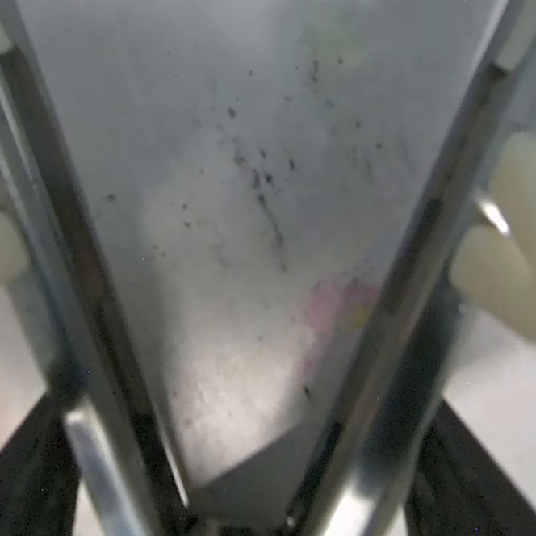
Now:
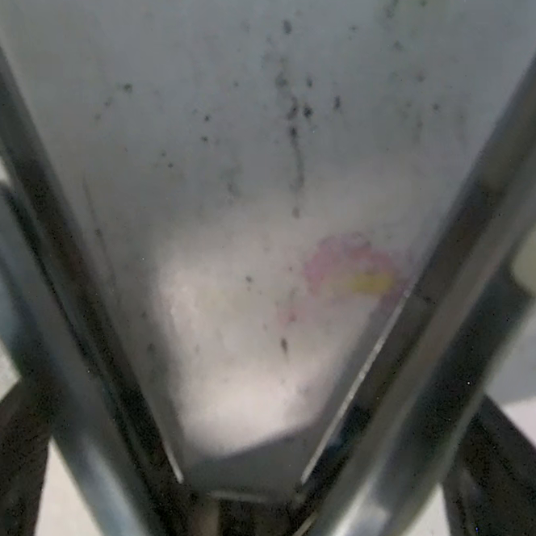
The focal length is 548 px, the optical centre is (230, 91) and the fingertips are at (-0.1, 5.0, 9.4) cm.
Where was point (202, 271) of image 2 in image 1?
[216, 341]
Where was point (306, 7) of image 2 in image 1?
[242, 92]
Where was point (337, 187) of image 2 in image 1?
[314, 236]
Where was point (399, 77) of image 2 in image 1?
[339, 129]
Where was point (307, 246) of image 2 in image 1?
[302, 295]
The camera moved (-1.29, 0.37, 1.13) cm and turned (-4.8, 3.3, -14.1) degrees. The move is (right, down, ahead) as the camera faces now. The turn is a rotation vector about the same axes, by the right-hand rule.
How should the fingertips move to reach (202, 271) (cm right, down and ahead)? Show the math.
Match in image 1: (216, 341)
Lens distortion: small
Corrected for the turn = (216, 341) rotated by (4.8, -3.3, 14.1) degrees = (132, 275)
Parallax in x = 132 - 202 = -70 px
Pixels from centre = 132 - 230 = -98 px
Depth = (focal length × move right - pixels from centre × move ahead) / parallax = (548 × (-1.29) - (-98) × 1.13) / (-70) = (-706.92 - (-110.74)) / (-70) = -596.18 / (-70) = 8.5 cm
Right of the camera ≈ -0.4 cm
Down from the camera ≈ 2.6 cm
Offset = (right, down, depth) - fingertips = (-0.4, 2.6, 8.5) - (-0.1, 5.0, 9.4) = (-0.3, -2.4, -0.9) cm
Between the fingers? no
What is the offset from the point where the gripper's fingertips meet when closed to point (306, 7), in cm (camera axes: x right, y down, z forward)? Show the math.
Match in image 1: (242, 92)
Lens distortion: small
Corrected for the turn = (242, 92) rotated by (4.8, -3.3, 14.1) degrees = (216, 45)
Parallax in x = 216 - 306 = -90 px
Pixels from centre = 216 - 230 = -14 px
Depth = (focal length × move right - pixels from centre × move ahead) / parallax = (548 × (-1.29) - (-14) × 1.13) / (-90) = (-706.92 - (-15.82)) / (-90) = -691.1 / (-90) = 7.7 cm
Right of the camera = (x - centre x) × depth / focal length = (306 - 230) × 7.7 / 548 = 1.1 cm
Down from the camera = (y - centre y) × depth / focal length = (7 - 91) × 7.7 / 548 = -1.2 cm
Offset = (right, down, depth) - fingertips = (1.1, -1.2, 7.7) - (-0.1, 5.0, 9.4) = (1.2, -6.2, -1.7) cm
Between the fingers? no
